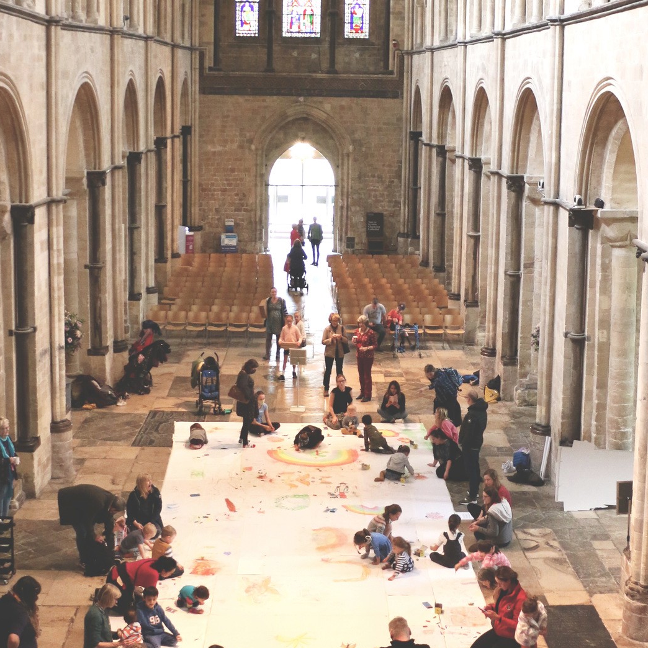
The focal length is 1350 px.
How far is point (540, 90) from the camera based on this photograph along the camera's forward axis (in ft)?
63.0

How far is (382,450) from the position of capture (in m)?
18.5

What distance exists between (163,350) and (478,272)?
21.8 ft

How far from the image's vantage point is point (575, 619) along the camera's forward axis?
42.6 feet

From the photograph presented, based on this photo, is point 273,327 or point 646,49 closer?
point 646,49

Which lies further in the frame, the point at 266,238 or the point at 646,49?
the point at 266,238

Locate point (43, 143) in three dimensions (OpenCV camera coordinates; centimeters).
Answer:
(-346, -222, 1668)

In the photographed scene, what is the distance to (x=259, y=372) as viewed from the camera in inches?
935

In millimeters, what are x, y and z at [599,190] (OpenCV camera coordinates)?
(3355, -1625, 16460)

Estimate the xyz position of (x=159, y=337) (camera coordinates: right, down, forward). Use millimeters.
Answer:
(-3202, 272, 26213)

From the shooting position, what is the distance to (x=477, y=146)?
2644cm

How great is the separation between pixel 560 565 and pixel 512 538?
0.76m

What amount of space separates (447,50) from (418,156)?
20.9 ft

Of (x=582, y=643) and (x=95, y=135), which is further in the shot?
(x=95, y=135)

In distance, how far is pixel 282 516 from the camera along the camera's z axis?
1574cm

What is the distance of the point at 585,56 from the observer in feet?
52.7

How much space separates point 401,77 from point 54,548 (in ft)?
84.6

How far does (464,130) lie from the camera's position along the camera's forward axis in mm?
26640

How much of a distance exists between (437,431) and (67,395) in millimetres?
6272

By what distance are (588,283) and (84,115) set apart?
876 cm

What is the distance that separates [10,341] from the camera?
16.0 m

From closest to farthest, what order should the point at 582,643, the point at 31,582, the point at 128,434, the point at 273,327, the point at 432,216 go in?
the point at 31,582, the point at 582,643, the point at 128,434, the point at 273,327, the point at 432,216

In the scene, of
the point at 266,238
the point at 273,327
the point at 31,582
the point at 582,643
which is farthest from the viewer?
the point at 266,238
